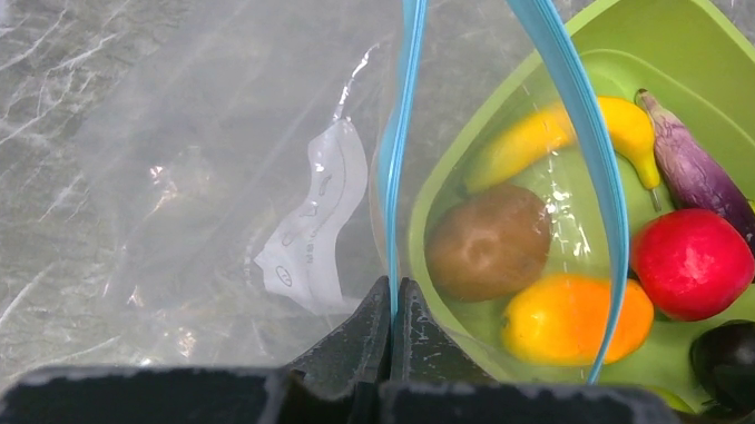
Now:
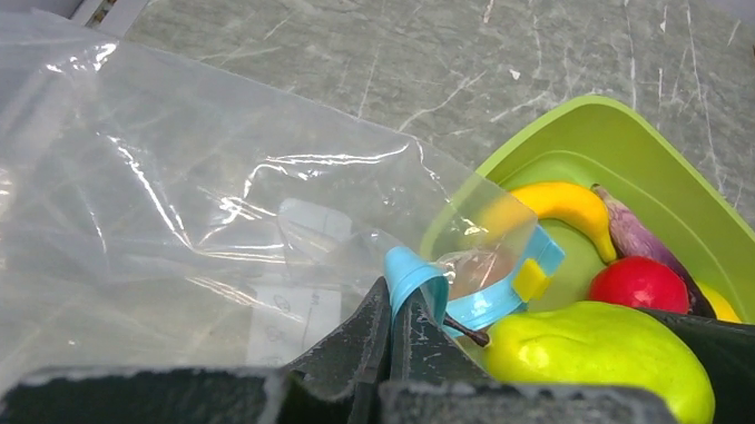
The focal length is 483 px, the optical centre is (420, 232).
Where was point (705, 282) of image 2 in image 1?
out of view
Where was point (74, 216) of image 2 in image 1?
[19, 181]
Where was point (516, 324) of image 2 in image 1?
moved
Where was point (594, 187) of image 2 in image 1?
[639, 94]
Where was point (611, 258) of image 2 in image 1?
[654, 184]
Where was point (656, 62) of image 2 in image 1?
out of view
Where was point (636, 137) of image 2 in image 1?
[700, 31]
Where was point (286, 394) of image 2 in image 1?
on the gripper
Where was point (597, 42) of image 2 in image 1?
out of view
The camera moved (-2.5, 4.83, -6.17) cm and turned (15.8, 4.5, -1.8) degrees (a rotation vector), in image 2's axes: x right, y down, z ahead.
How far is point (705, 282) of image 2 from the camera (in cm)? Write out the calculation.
Same point in image 1: out of view, so can't triangulate
Estimated depth ≈ 45.9 cm
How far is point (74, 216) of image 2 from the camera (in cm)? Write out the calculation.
Same point in image 1: (19, 181)
Lens distortion: small
Without the rotation = (19, 181) rotated by (-15.8, -4.5, 1.8) degrees = (-52, 302)
Parallax in x = -52 − 74 = -126 px
Pixels from centre = -52 − 420 = -472 px
Depth = (focal length × move right − pixels from centre × move ahead) ÷ parallax = (483 × (-2.5) − (-472) × (-6.17)) ÷ (-126) = (-1207.5 − 2912.24) ÷ (-126) = -4119.74 ÷ (-126) = 32.7 cm
